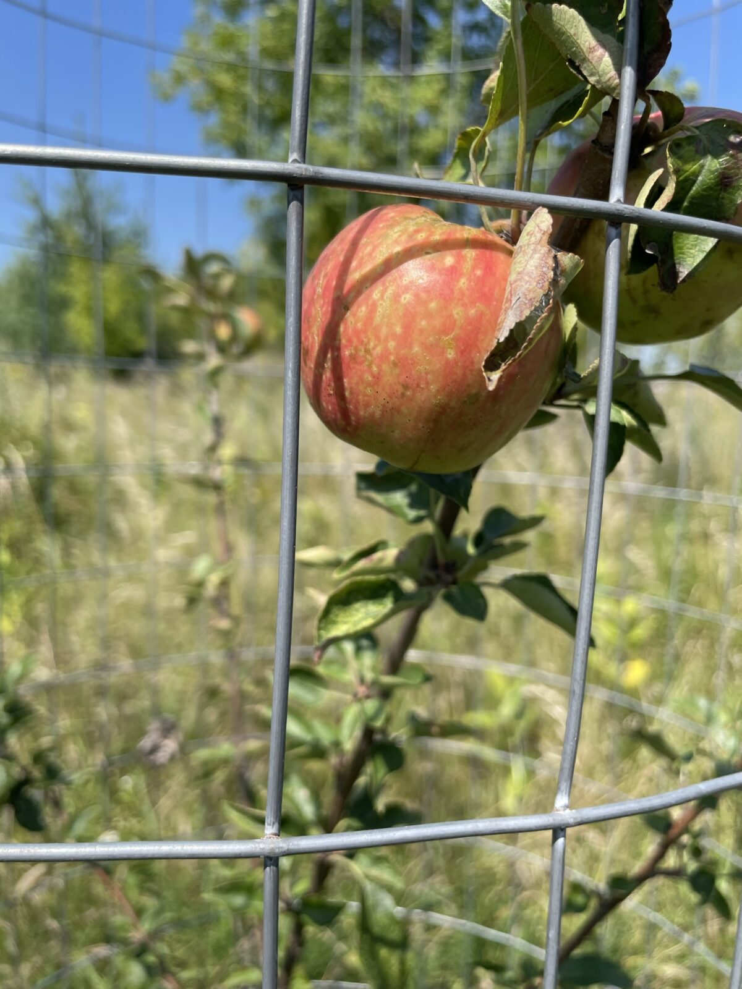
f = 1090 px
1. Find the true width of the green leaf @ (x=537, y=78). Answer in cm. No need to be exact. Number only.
3
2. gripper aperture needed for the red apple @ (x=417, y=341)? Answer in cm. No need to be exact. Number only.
7
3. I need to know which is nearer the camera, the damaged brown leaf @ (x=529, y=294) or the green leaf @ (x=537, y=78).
damaged brown leaf
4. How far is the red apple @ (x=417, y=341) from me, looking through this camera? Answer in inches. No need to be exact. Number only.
11
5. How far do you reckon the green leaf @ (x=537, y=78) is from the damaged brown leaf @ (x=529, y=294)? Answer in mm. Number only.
82
